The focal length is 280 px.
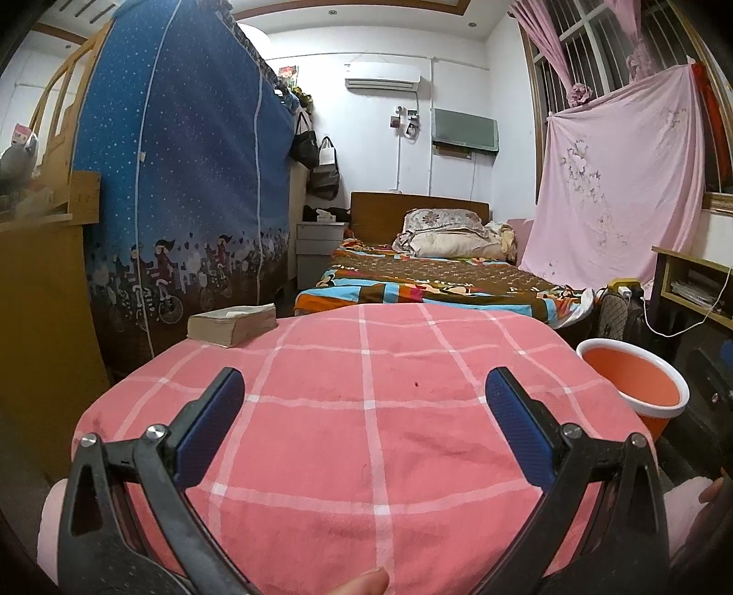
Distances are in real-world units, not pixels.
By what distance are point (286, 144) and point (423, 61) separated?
2053mm

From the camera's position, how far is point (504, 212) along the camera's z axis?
242.6 cm

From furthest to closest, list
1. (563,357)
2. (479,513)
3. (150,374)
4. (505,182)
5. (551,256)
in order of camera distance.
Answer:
(505,182) > (551,256) > (563,357) > (150,374) > (479,513)

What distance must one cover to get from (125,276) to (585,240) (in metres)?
2.122

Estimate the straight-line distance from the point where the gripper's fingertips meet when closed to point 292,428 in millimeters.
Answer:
113

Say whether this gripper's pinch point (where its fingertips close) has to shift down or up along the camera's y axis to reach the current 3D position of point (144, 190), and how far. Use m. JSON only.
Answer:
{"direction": "up", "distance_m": 0.321}

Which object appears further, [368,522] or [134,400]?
[134,400]

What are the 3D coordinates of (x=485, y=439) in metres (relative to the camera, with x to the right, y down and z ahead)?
(0.096, 0.114, 0.181)

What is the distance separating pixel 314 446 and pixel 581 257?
1.765 metres

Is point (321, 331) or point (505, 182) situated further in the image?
point (505, 182)

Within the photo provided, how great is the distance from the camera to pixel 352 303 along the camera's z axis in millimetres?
821

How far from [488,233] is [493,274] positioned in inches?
32.58

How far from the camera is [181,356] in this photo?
11.30 inches

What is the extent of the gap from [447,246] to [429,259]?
259 millimetres

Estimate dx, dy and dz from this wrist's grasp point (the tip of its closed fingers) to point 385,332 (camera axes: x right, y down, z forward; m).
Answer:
(0.033, 0.021, 0.258)

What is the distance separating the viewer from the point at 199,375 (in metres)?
0.251

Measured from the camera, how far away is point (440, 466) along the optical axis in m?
0.163

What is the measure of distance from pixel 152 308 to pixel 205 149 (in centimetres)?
59.0

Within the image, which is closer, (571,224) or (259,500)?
(259,500)

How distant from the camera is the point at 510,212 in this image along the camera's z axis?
230.8cm

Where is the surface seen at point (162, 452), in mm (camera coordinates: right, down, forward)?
(-54, 44, 53)

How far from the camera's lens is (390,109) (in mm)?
2490

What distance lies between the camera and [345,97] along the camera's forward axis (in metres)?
2.465

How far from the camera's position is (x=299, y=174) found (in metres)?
2.268

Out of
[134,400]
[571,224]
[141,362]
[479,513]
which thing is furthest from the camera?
[571,224]

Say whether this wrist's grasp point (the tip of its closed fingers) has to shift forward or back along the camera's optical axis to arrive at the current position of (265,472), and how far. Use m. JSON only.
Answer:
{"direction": "forward", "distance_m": 0.022}

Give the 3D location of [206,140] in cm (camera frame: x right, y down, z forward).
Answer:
(-56.5, -55.4, 80.4)
